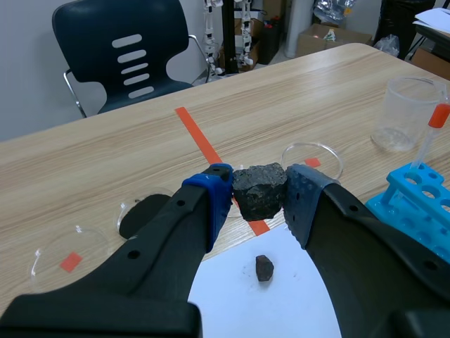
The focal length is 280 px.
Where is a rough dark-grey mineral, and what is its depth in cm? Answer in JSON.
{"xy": [258, 184], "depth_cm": 12.9}
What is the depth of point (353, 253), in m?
0.09
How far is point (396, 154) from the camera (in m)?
0.43
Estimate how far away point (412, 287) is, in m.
0.07
